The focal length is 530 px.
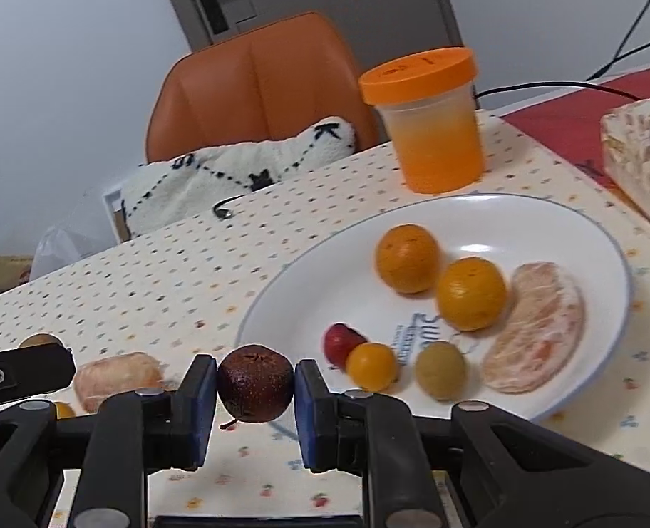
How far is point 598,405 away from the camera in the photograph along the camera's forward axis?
8.35 inches

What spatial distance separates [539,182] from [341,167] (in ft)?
0.79

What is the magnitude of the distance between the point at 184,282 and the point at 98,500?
0.41 metres

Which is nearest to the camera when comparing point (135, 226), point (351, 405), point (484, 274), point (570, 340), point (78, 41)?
point (351, 405)

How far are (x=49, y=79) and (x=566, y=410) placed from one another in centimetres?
181.6

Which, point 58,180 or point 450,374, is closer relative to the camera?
point 450,374

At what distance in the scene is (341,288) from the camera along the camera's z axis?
0.33 m

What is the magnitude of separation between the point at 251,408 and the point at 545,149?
1.296 feet

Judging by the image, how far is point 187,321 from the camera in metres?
0.40

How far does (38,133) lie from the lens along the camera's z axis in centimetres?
161.8

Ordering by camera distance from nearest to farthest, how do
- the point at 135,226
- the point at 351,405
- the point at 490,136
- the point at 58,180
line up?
the point at 351,405 < the point at 490,136 < the point at 135,226 < the point at 58,180

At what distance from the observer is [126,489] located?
6.2 centimetres

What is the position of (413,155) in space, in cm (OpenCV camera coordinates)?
(7.6, -9.0, 43.9)

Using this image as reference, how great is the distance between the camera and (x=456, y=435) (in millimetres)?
89

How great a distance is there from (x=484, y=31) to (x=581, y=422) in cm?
154.7

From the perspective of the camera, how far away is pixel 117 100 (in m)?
1.62

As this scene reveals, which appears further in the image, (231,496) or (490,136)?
(490,136)

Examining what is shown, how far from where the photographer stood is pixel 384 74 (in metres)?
0.43

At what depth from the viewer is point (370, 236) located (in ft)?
1.14

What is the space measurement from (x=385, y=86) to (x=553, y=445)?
1.196 feet

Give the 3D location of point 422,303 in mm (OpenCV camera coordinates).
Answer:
(58, 24, 313)

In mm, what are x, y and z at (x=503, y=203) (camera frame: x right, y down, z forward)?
(111, -36, 316)

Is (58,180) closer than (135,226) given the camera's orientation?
No
